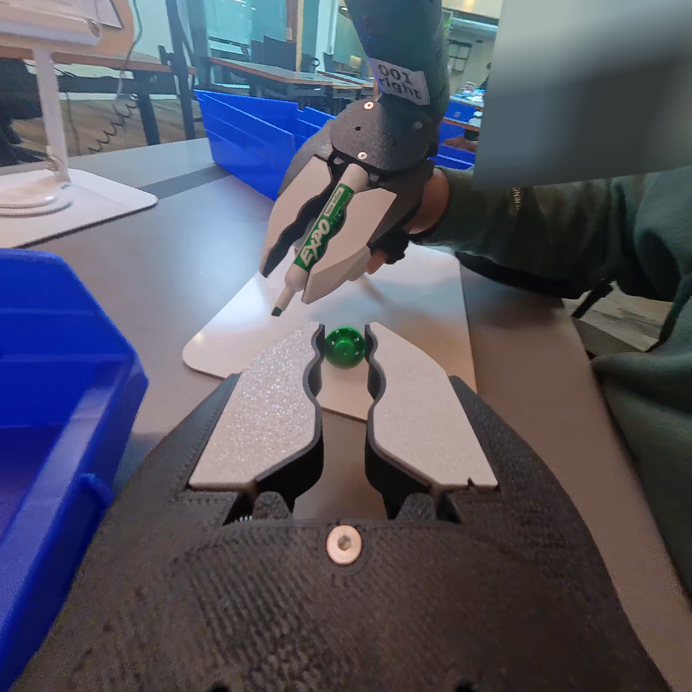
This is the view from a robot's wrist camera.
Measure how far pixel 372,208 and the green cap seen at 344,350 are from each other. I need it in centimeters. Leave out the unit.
11.9
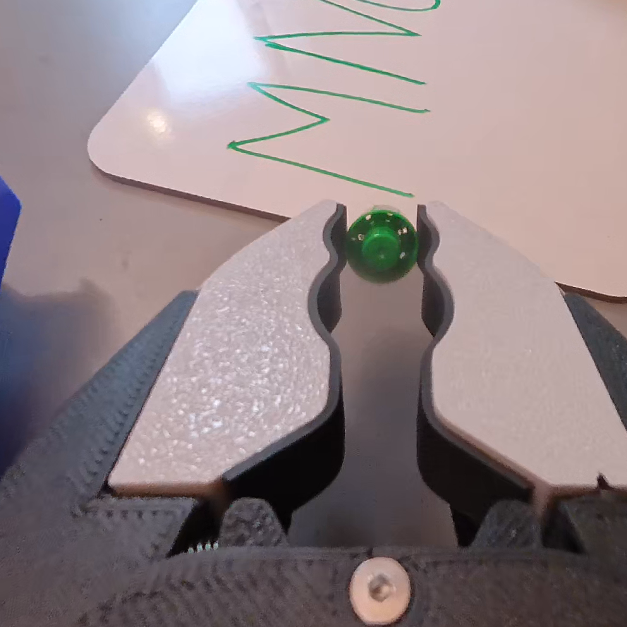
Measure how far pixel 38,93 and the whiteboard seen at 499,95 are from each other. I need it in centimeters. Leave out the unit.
20.3
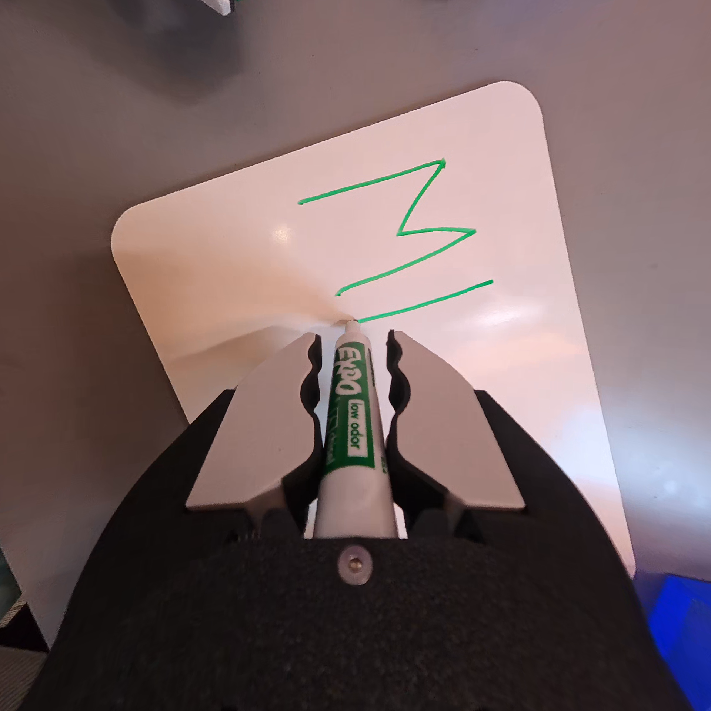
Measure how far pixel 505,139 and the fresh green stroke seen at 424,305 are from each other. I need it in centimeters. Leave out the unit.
9.4
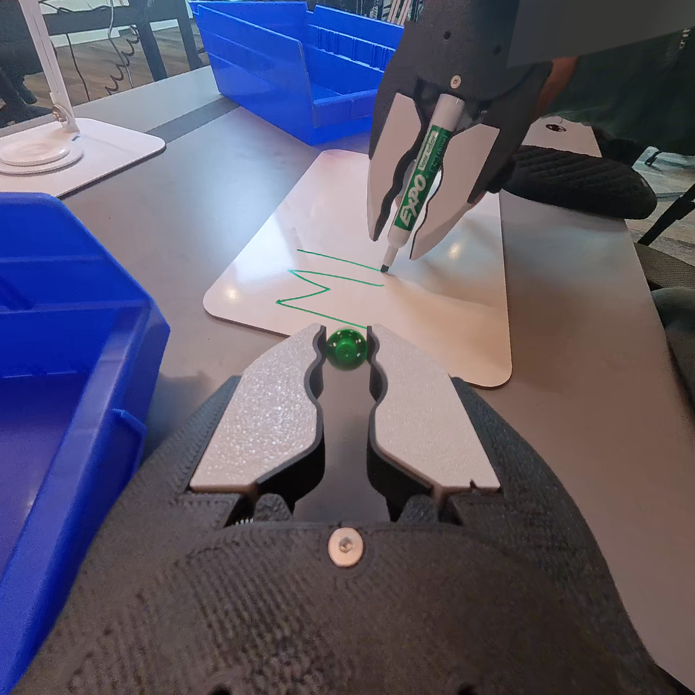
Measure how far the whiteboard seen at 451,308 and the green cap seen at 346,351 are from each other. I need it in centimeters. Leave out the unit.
14.3
